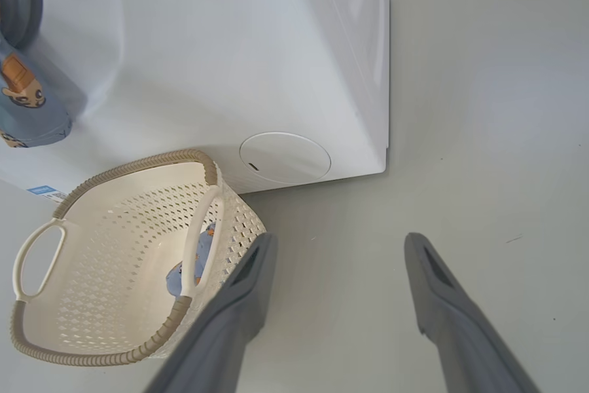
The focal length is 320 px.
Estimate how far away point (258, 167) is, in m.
0.394
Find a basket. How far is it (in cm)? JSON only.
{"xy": [102, 317], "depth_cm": 44.0}
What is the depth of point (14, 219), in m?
0.749
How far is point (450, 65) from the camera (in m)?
0.444
